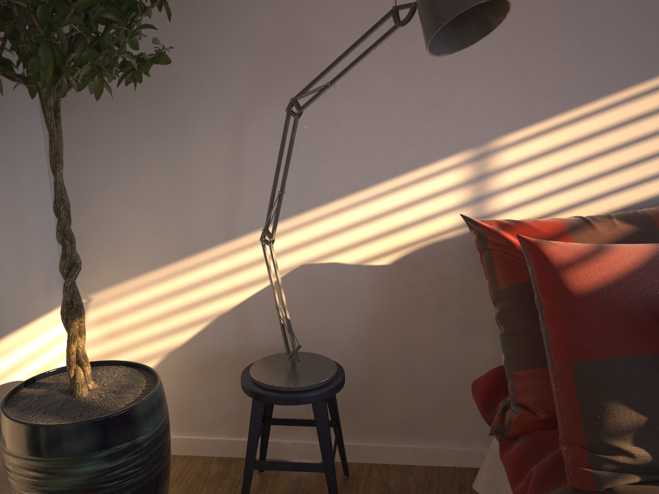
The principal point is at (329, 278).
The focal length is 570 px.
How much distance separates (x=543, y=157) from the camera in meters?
1.86

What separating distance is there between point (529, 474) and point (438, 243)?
2.70 ft

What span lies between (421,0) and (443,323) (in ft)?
3.71

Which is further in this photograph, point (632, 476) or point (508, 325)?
point (508, 325)

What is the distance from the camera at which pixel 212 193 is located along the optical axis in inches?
78.2

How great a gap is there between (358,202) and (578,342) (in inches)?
34.9

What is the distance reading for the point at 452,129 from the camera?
6.11 ft

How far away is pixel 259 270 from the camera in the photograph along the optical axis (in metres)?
2.04

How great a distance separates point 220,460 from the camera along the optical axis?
221 cm

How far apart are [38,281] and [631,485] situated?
6.14ft

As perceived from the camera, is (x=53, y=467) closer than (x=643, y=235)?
Yes

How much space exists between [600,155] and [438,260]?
616 millimetres

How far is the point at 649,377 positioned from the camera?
1.26 meters

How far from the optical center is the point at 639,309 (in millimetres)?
1316

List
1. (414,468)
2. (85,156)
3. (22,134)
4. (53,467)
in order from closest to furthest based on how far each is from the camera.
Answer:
(53,467)
(22,134)
(85,156)
(414,468)

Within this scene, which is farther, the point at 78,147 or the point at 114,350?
the point at 114,350

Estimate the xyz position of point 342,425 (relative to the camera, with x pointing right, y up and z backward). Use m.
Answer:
(0.05, -0.56, -2.17)

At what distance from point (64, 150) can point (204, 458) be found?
49.3 inches

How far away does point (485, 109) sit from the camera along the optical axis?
184 centimetres

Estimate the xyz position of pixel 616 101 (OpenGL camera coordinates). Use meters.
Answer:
(0.90, 0.56, -1.80)

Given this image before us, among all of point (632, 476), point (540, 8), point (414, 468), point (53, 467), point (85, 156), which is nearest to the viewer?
point (632, 476)

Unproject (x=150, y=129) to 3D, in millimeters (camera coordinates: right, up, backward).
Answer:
(-611, 509, -1949)

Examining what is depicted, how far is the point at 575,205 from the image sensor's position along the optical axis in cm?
189
